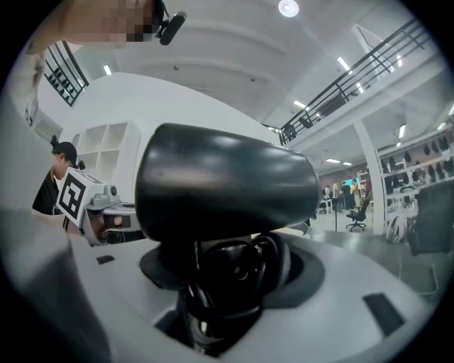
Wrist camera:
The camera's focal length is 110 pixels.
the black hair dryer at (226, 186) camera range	6 centimeters
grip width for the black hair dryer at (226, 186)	7 centimeters
